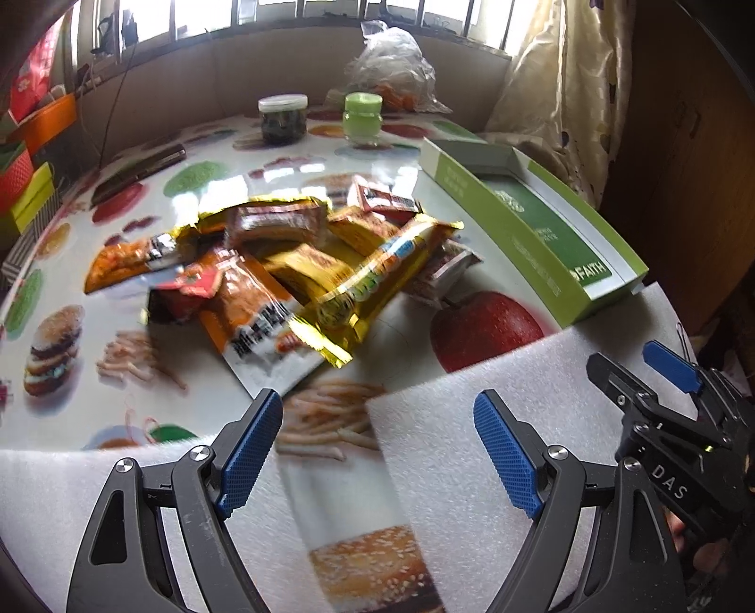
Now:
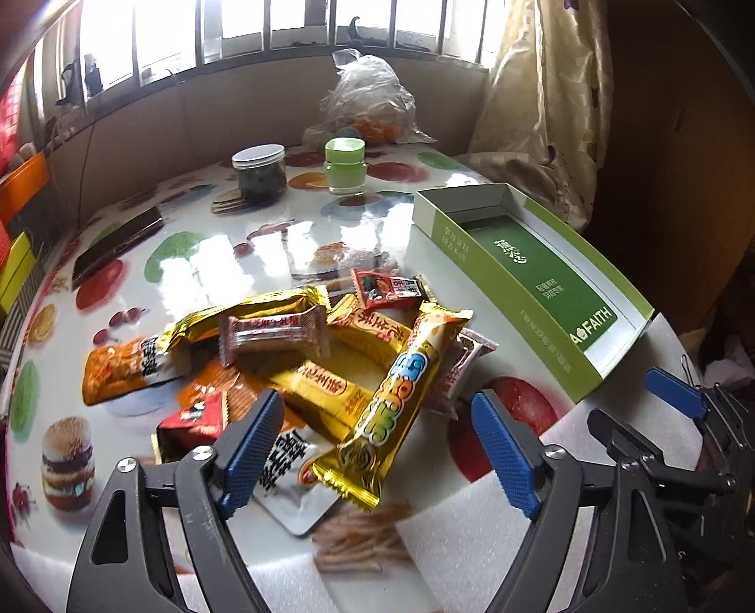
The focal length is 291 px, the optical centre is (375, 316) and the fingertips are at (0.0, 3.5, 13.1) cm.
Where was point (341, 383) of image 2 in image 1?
[332, 261]
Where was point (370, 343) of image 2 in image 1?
[364, 239]
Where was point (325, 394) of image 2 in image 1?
[315, 268]
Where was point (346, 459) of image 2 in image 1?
[324, 313]
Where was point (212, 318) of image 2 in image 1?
[222, 212]
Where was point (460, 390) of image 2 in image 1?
[446, 290]
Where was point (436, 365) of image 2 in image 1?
[423, 253]
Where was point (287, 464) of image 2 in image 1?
[266, 330]
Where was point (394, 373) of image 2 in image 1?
[383, 250]
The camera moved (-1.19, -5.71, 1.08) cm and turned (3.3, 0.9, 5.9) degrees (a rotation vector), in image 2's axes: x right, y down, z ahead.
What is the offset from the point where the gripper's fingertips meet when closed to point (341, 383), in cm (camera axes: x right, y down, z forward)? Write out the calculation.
In image 1: (332, 261)
Lens distortion: small
Without the rotation = (332, 261) rotated by (-3.3, -0.9, -5.9) degrees = (323, 283)
Disparity in y = 283 - 383 = -100 px
Pixels from centre = 283 - 316 = -33 px
Depth = (focal length * move down - pixels from centre * move ahead) / disparity = (291 * (-5.71) - (-33) * 1.08) / (-100) = (-1661.61 - (-35.64)) / (-100) = -1625.97 / (-100) = 16.3 cm
Right of the camera = (x - centre x) * depth / focal length = (341 - 375) * 16.3 / 291 = -1.9 cm
Down from the camera = (y - centre y) * depth / focal length = (383 - 316) * 16.3 / 291 = 3.8 cm
Offset = (right, down, depth) - fingertips = (-1.9, 3.8, 16.3) - (0.0, 3.5, 13.1) = (-1.9, 0.3, 3.2) cm
If I closed now, would that point be between the fingertips? no
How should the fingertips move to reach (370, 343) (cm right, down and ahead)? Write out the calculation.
In image 1: (364, 239)
Lens distortion: small
Without the rotation = (364, 239) rotated by (-3.3, -0.9, -5.9) degrees = (353, 258)
Disparity in y = 258 - 343 = -85 px
Pixels from centre = 258 - 316 = -58 px
Depth = (focal length * move down - pixels from centre * move ahead) / disparity = (291 * (-5.71) - (-58) * 1.08) / (-85) = (-1661.61 - (-62.64)) / (-85) = -1598.97 / (-85) = 18.8 cm
Right of the camera = (x - centre x) * depth / focal length = (370 - 375) * 18.8 / 291 = -0.3 cm
Down from the camera = (y - centre y) * depth / focal length = (343 - 316) * 18.8 / 291 = 1.7 cm
Offset = (right, down, depth) - fingertips = (-0.3, 1.7, 18.8) - (0.0, 3.5, 13.1) = (-0.3, -1.8, 5.7) cm
If I closed now, would that point be between the fingertips? no
